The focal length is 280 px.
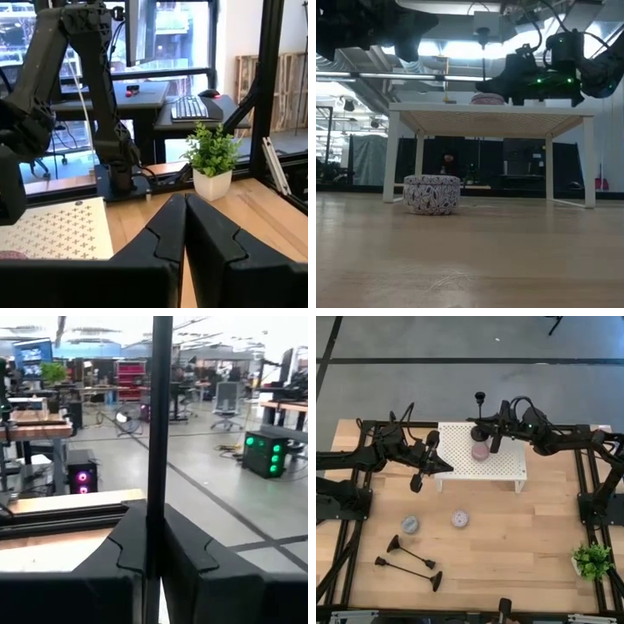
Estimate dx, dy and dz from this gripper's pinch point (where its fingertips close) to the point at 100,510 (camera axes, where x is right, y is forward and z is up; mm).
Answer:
(-120, 504, -73)

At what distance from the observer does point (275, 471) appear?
3280 mm

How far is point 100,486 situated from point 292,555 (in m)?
1.828

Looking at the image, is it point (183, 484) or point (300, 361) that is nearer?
point (183, 484)

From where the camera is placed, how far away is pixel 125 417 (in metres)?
5.444

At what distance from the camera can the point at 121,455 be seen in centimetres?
400.0

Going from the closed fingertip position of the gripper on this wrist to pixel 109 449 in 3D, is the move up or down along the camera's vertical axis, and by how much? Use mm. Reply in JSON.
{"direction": "up", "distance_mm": 343}

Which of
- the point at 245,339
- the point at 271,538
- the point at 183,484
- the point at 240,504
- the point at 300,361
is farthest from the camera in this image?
the point at 245,339

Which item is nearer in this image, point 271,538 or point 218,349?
point 271,538

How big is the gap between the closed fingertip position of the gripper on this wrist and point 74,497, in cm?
61.0

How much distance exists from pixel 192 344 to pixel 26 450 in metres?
3.926

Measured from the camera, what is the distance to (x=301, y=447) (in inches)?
137.34

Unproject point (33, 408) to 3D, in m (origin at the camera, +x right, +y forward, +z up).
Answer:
(-0.956, 2.116, 0.486)

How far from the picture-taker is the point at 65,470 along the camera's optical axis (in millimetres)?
2018

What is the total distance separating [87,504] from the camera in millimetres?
649

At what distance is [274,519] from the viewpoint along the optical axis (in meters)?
2.386

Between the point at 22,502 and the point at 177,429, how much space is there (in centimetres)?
506.0

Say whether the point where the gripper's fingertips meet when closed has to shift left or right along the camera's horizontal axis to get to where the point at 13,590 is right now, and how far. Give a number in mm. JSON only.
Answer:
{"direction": "left", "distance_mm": 17}

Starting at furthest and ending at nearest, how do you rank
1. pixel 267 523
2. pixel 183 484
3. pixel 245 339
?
pixel 245 339, pixel 183 484, pixel 267 523

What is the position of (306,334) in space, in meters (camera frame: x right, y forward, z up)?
(2.122, 4.089, 1.909)

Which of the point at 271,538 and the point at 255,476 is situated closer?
the point at 271,538

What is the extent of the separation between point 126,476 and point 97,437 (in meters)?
2.034

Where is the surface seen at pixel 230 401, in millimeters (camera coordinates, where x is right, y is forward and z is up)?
(1446, 5459, 1318)

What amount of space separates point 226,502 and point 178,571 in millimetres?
2679

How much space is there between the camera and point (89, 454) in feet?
7.629

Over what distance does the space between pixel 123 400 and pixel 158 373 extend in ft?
18.640

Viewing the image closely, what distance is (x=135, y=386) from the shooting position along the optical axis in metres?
5.518
